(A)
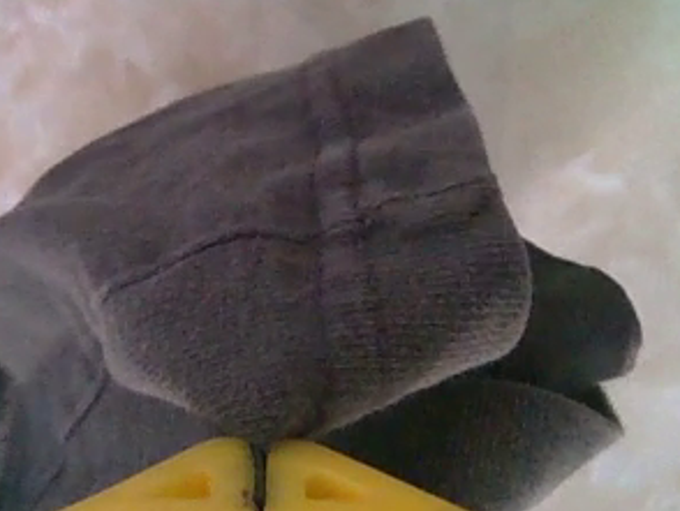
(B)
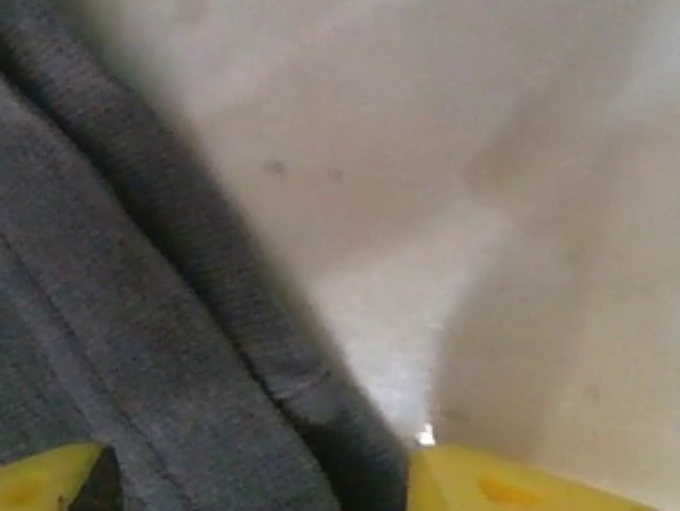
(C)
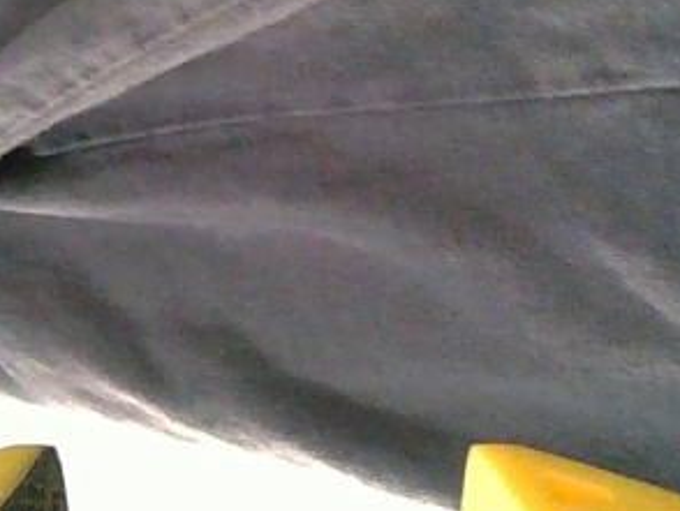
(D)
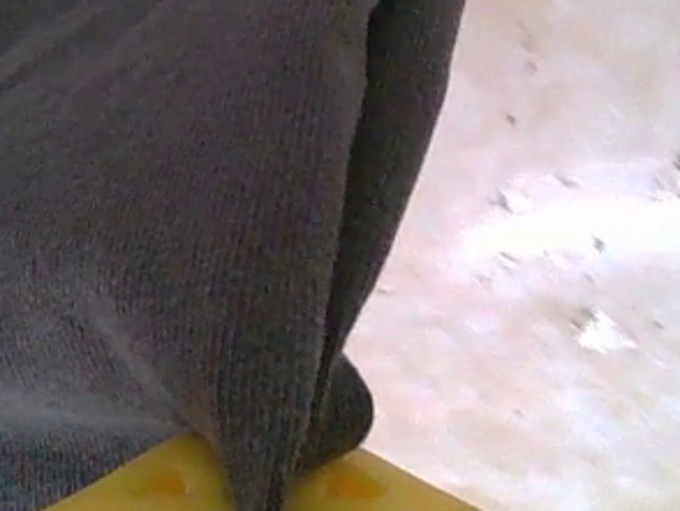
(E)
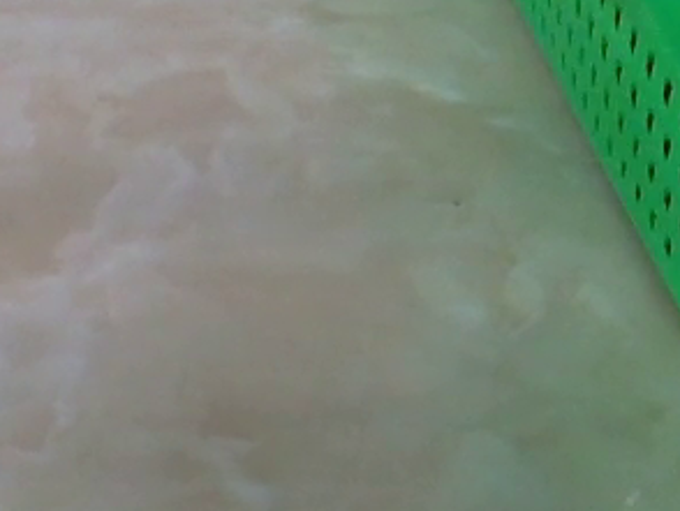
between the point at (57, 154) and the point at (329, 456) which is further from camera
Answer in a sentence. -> From the camera's viewpoint, the farther of the point at (57, 154) and the point at (329, 456) is the point at (57, 154).
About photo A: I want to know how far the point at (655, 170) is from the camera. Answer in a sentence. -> Along the camera's viewing axis, the point at (655, 170) is 27.9 cm out.
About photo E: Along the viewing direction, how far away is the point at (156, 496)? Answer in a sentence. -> The image puts the point at (156, 496) at a depth of 17.9 cm.
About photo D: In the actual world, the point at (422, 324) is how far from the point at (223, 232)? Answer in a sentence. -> The point at (422, 324) and the point at (223, 232) sit about 18.4 cm from each other.
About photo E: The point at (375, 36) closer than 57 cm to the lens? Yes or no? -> yes
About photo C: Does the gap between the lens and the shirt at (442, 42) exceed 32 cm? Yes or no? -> no
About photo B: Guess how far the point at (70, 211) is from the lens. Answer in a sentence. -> Seen from the camera, the point at (70, 211) lies at a depth of 9.6 cm.
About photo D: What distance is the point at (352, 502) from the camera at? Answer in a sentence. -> Judging by eye, the point at (352, 502) is 8.0 cm from the camera.
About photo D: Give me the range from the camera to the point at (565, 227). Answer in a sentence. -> The point at (565, 227) is at a depth of 24.0 cm.
